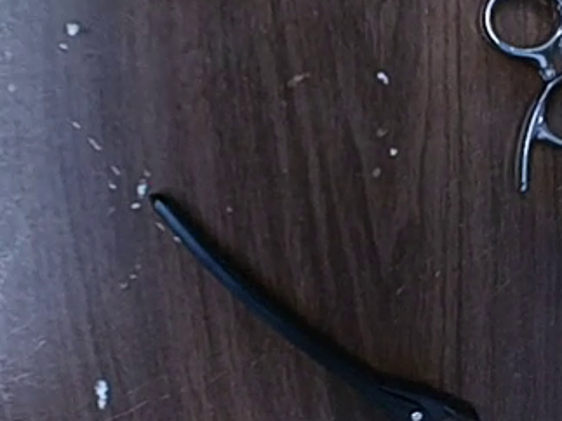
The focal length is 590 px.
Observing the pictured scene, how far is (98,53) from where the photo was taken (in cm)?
15.7

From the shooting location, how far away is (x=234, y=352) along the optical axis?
0.557 feet

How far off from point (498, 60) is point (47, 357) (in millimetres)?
163

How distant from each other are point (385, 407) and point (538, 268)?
0.067 meters

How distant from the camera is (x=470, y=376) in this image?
0.587ft

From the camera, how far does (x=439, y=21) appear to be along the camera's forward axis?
0.546 ft

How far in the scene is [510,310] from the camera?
178mm

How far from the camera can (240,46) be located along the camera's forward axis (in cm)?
16.1

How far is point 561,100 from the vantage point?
172 millimetres

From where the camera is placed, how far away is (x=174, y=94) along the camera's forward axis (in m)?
0.161

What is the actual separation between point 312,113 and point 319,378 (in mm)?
78

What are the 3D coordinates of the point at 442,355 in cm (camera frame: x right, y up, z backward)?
(5.0, -4.6, -17.7)

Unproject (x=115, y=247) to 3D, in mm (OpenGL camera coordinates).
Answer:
(-47, -10, -163)

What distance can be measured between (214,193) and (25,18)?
0.248 feet

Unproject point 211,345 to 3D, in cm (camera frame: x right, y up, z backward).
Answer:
(-2.1, -3.9, -16.9)

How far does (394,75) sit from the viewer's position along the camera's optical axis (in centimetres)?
16.7

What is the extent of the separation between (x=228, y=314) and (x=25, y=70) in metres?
0.091

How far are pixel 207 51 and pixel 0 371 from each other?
112 mm
